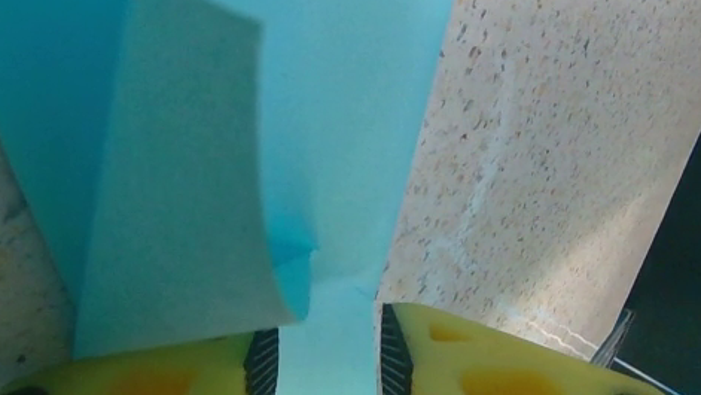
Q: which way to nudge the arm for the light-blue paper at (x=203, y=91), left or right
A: left
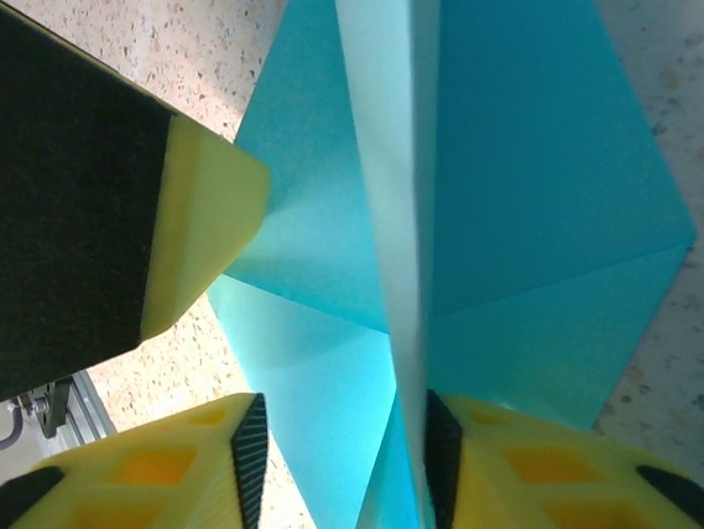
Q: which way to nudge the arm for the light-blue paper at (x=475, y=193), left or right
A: right
